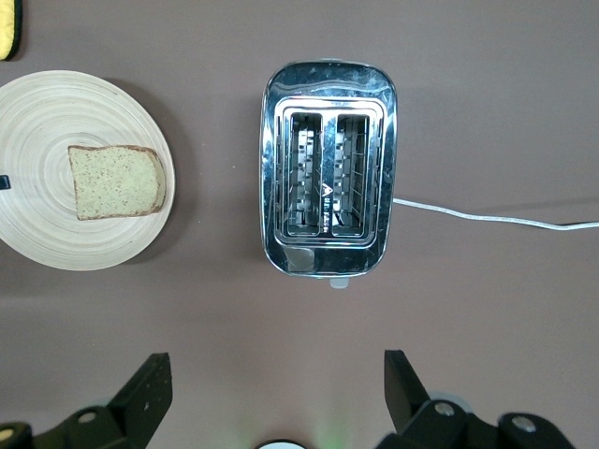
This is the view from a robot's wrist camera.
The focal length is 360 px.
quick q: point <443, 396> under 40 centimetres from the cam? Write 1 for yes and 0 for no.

0

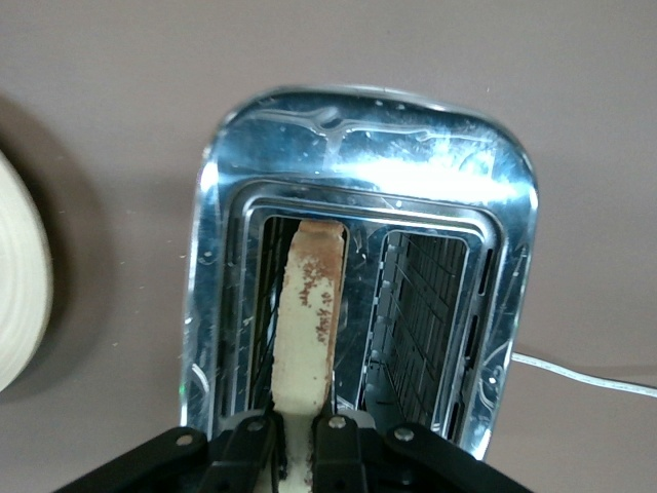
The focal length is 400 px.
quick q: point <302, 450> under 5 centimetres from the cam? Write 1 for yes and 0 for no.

0

